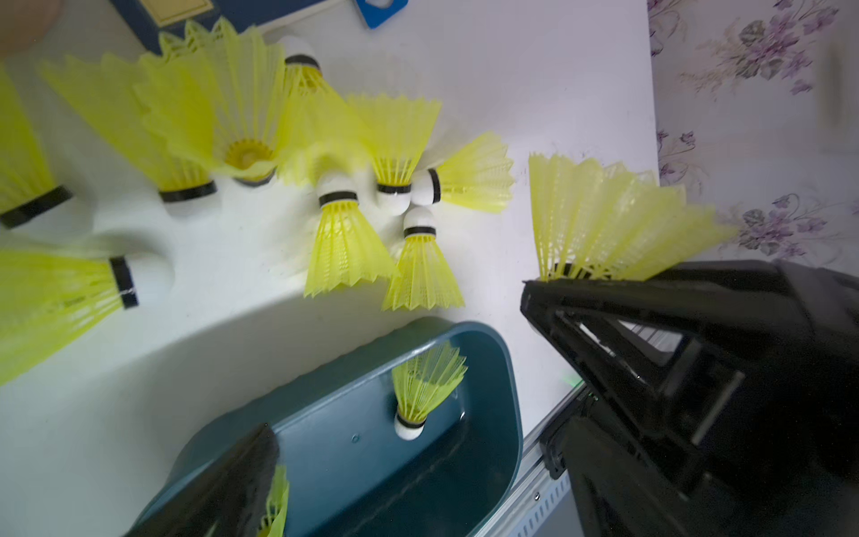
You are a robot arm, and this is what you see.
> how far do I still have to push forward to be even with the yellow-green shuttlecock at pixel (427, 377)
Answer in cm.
I'd say 10.0 centimetres.
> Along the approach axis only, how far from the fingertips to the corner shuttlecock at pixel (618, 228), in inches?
2.3 inches from the fingertips.
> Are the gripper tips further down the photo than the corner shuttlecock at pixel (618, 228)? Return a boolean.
True.
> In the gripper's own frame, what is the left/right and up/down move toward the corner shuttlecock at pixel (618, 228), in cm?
The gripper should go 8.3 centimetres to the right and 4.3 centimetres up.
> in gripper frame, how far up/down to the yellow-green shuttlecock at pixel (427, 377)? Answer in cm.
It's 8.1 centimetres down in the gripper's frame.
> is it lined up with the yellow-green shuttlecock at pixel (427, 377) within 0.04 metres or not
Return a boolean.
false
